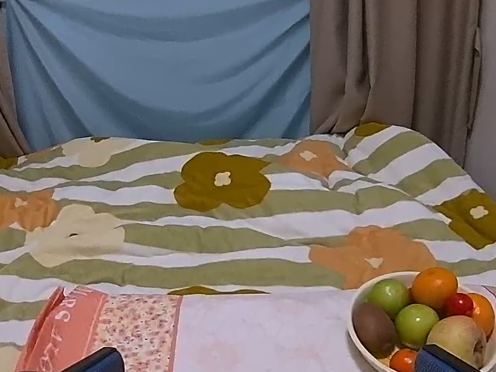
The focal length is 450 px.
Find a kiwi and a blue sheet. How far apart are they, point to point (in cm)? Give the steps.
Kiwi: at (375, 331), depth ≈ 50.0 cm
Blue sheet: at (154, 61), depth ≈ 151.4 cm
Gap in the image plane ≈ 94.9 cm
Depth gap = 151.4 − 50.0 = 101.4 cm
Straight-line distance = √(gap in the image plane² + depth gap²) = √(94.9² + 101.4²) = 138.9 cm
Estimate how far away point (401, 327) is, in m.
0.50
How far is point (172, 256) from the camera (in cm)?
98.8
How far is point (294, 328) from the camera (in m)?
0.56
